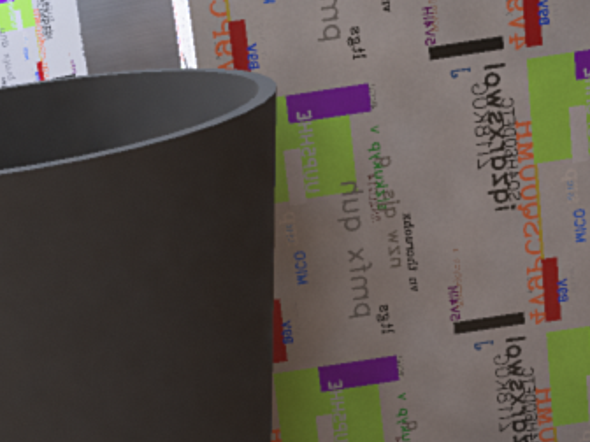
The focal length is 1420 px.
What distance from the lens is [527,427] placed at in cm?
32.2

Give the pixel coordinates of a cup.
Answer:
(57, 370)

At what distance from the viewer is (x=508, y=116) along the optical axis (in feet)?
0.997

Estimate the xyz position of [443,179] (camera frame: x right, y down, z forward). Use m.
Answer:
(0.031, -0.009, 0.305)

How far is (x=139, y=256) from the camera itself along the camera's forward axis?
0.215m

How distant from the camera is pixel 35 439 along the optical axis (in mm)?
220

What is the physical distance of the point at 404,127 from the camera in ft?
0.989

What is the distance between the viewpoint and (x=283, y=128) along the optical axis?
0.977ft

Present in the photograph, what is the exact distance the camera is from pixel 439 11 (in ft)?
0.973

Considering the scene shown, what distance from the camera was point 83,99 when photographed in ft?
0.948
